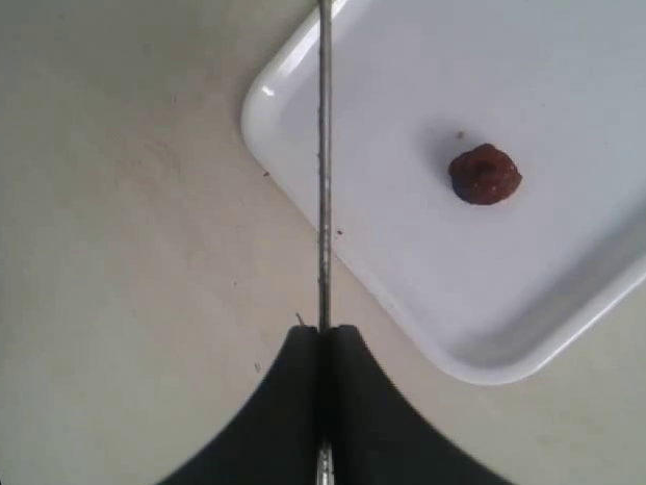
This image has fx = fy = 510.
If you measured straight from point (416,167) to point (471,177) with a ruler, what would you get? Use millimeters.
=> 34 millimeters
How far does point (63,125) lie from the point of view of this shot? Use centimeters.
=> 35.0 centimeters
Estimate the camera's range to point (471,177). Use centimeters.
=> 20.6 centimeters
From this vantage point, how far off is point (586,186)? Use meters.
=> 0.202 meters
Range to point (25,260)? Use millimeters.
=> 349 millimeters
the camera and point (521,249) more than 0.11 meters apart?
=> Yep
